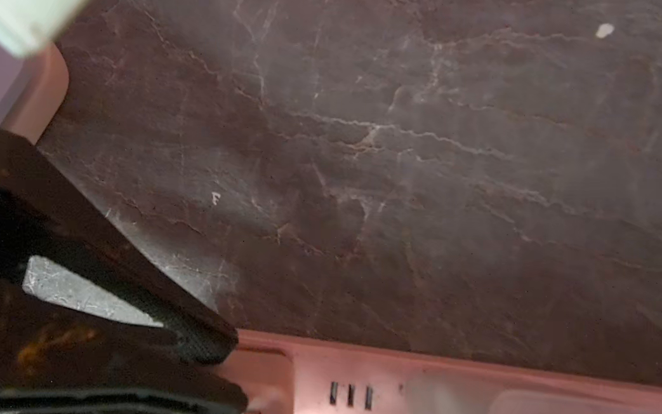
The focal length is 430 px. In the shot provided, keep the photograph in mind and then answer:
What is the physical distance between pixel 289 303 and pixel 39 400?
5.04 inches

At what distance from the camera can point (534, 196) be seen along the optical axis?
20.9 cm

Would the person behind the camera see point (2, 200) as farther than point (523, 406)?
No

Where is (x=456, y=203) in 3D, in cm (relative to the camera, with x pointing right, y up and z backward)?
(5.1, 0.1, -20.4)

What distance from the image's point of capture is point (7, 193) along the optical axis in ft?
0.247

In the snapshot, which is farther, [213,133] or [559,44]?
[559,44]

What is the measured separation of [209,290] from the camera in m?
0.185

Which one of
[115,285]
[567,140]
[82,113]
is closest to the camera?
[115,285]

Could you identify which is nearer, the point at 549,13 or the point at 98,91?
the point at 98,91

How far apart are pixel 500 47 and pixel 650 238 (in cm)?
9.6

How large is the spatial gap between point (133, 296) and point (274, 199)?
10.0 cm

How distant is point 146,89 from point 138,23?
0.032 metres

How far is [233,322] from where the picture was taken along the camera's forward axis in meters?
0.185

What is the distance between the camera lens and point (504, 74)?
21.4 centimetres

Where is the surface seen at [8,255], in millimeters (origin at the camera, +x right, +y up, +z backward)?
(-74, -10, -84)

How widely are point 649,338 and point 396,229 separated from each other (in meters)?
0.107

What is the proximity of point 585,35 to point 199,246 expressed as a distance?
190 millimetres

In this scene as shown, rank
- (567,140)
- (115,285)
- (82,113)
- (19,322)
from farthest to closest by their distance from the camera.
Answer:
(567,140)
(82,113)
(115,285)
(19,322)

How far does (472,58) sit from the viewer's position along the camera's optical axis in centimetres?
21.3

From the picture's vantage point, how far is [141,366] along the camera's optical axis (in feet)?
0.268

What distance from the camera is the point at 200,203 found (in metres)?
0.189

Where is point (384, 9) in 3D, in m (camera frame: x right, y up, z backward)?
(0.021, 0.084, -0.211)

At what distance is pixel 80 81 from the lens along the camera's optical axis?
0.188m
